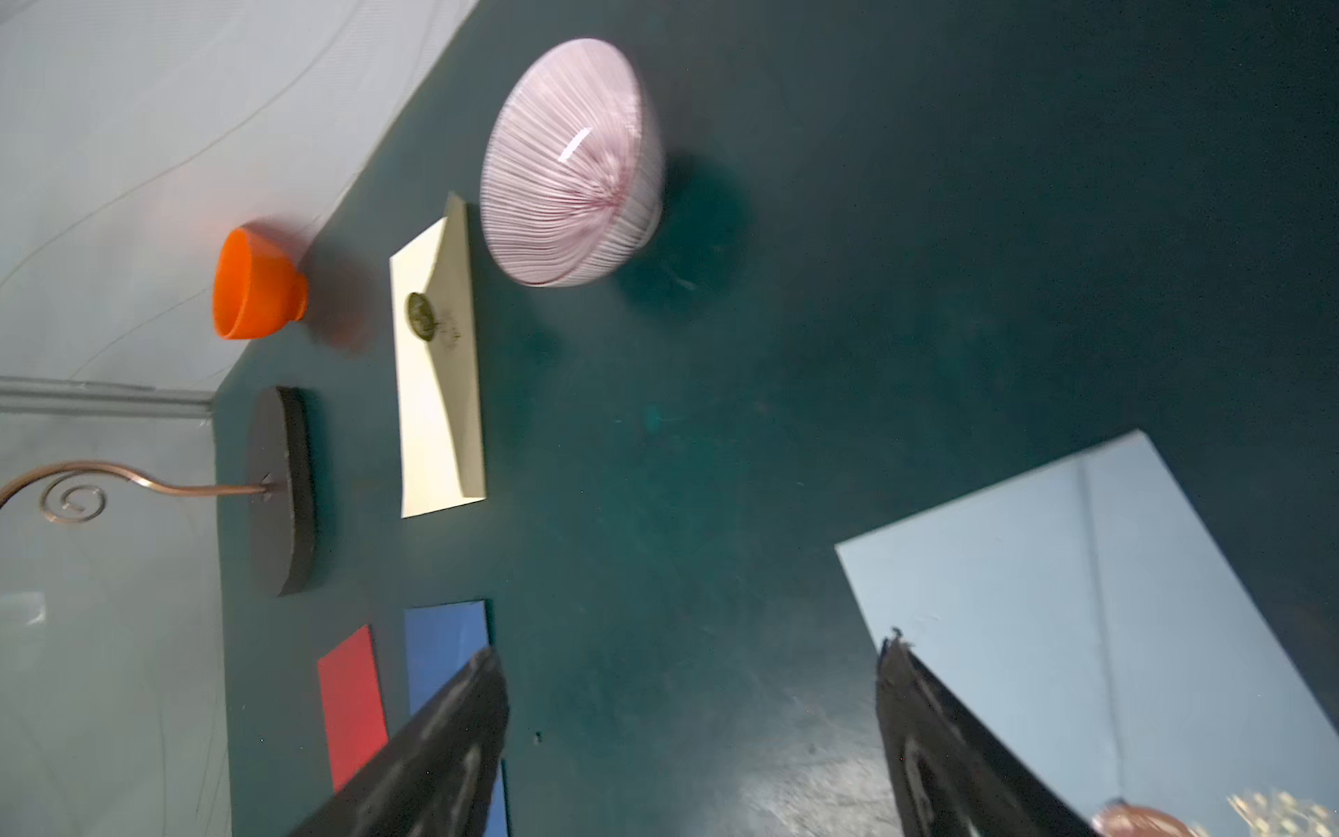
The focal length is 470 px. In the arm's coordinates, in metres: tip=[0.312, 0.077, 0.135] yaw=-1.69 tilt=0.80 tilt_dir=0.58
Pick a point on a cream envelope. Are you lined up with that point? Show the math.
Cream envelope: pixel (439, 376)
Going straight down, the gripper lands at: (847, 572)
Offset right in the picture ≈ -0.252 m
Offset up in the picture ≈ 0.096 m
Picture right, in the arm's axes = (cos(yaw), sin(yaw)) = (cos(-1.69), sin(-1.69)) = (-0.119, -0.993)
Picture up, in the arm's axes = (-sin(yaw), cos(yaw)) = (0.993, -0.119)
Move = offset right * picture right + offset up * picture up = -0.252 * (-0.119, -0.993) + 0.096 * (0.993, -0.119) = (0.125, 0.239) m
New position = tip + move = (0.312, 0.077) + (0.125, 0.239) = (0.437, 0.316) m
Distance to move = sqrt(0.125^2 + 0.239^2) = 0.270 m
Lined up (within 0.02 m)? 0.270 >= 0.02, so no
